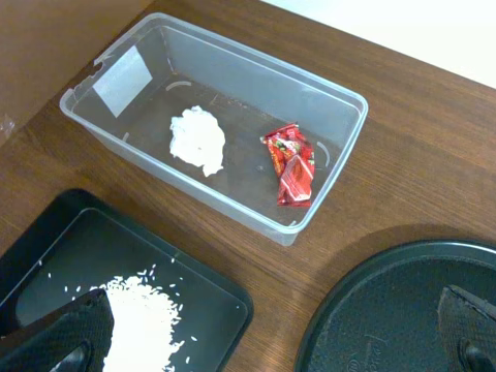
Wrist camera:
What's the approach-axis offset to the small red foil wrapper located at (289, 146) from the fingertips?
about 336 mm
What's the sideways correction so the jaws line up with the small red foil wrapper located at (289, 146)?
14 mm to the right
